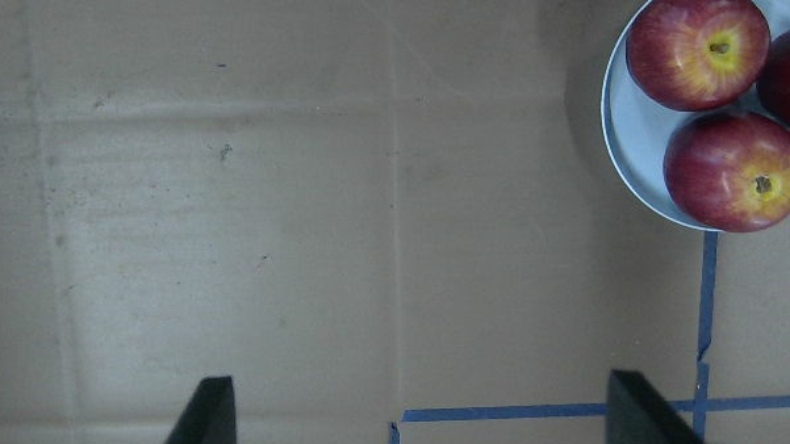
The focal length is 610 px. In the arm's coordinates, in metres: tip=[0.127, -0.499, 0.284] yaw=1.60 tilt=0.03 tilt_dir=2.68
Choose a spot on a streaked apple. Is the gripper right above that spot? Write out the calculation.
Streaked apple: pixel (698, 42)
Where the gripper would land: (387, 219)
Gap right in the image ≈ 0.180 m
Gap up in the image ≈ 0.111 m
Image right, in the arm's axes = (cos(yaw), sin(yaw)) = (cos(1.60), sin(1.60)) = (-0.029, 1.000)
Image up, in the arm's axes = (-sin(yaw), cos(yaw)) = (-1.000, -0.029)
Move = gap right * image right + gap up * image up = 0.180 * (-0.029, 1.000) + 0.111 * (-1.000, -0.029) = (-0.116, 0.177) m
Goal = tip + move = (0.127, -0.499) + (-0.116, 0.177) = (0.011, -0.322) m
Length of the move = sqrt((-0.116)^2 + 0.177^2) = 0.212 m
Lined up (within 0.02 m)? 0.212 >= 0.02, so no
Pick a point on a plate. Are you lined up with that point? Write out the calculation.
Plate: pixel (639, 125)
Where the gripper would land: (387, 219)
Gap right in the image ≈ 0.174 m
Gap up in the image ≈ 0.063 m
Image right, in the arm's axes = (cos(yaw), sin(yaw)) = (cos(1.60), sin(1.60)) = (-0.029, 1.000)
Image up, in the arm's axes = (-sin(yaw), cos(yaw)) = (-1.000, -0.029)
Move = gap right * image right + gap up * image up = 0.174 * (-0.029, 1.000) + 0.063 * (-1.000, -0.029) = (-0.068, 0.172) m
Goal = tip + move = (0.127, -0.499) + (-0.068, 0.172) = (0.059, -0.327) m
Length of the move = sqrt((-0.068)^2 + 0.172^2) = 0.185 m
Lined up (within 0.02 m)? 0.185 >= 0.02, so no
